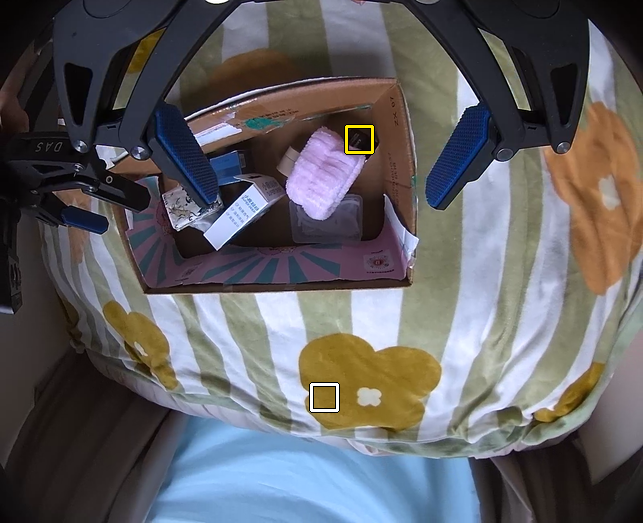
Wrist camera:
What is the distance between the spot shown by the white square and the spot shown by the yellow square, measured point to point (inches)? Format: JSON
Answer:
{"estimate_in": 16.1}
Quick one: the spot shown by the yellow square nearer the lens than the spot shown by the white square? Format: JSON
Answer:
{"estimate": true}
